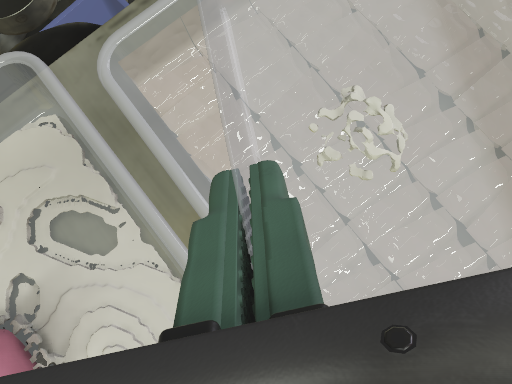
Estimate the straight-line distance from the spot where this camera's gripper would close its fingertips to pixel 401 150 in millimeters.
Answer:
70

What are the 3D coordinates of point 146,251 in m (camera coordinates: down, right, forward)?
(0.047, -0.086, 0.327)

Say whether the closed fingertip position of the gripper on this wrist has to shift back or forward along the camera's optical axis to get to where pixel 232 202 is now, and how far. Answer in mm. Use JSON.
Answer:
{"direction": "back", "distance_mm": 25}

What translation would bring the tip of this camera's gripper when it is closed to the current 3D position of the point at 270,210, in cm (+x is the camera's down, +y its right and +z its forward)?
(0.6, 0.6, -3.7)

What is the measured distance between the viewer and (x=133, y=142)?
1.159ft

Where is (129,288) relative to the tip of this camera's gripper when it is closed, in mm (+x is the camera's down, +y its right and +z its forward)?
(75, -95, 164)

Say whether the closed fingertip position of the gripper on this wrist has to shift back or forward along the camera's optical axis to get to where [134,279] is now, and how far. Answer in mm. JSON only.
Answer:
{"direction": "forward", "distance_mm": 167}

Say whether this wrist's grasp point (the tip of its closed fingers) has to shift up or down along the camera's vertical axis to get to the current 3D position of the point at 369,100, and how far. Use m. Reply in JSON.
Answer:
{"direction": "up", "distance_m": 0.038}

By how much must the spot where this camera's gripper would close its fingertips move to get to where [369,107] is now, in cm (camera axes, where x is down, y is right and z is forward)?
(-3.5, 5.0, 2.4)

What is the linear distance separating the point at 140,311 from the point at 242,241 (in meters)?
0.223

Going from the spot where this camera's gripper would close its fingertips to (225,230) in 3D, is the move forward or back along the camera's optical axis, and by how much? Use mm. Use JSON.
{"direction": "back", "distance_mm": 38}

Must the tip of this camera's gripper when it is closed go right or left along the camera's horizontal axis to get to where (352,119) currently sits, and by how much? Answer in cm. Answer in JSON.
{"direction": "right", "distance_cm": 4.2}

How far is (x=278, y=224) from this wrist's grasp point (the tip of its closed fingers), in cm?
4.5

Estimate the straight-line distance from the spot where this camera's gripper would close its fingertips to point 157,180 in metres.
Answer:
0.206

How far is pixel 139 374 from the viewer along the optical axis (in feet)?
0.207

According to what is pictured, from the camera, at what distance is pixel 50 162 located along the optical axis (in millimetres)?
350

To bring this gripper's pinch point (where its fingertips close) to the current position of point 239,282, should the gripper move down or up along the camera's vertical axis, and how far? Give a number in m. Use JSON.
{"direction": "down", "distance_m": 0.023}

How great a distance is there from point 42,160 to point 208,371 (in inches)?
13.48

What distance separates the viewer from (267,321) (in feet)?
0.215

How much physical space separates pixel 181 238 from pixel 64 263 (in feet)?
0.310
